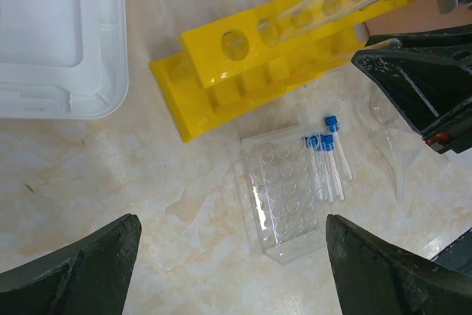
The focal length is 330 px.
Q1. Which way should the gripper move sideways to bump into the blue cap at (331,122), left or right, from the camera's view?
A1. right

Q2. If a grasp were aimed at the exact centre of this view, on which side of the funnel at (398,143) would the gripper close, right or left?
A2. left

